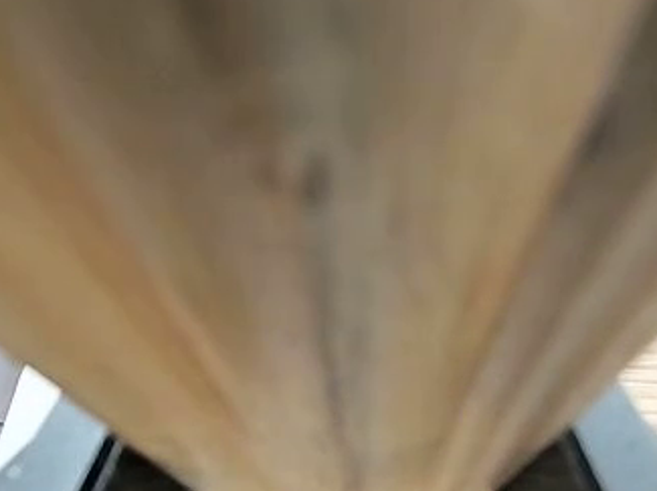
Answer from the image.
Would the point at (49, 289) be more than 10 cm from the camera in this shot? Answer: No.
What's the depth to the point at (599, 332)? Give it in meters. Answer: Estimated at 0.053 m.
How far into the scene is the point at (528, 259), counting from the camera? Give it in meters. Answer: About 0.046 m.
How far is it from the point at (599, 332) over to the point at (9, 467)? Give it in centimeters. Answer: Straight line: 6.2 cm.
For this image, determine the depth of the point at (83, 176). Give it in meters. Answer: Looks like 0.043 m.
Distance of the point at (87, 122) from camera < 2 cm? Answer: No.
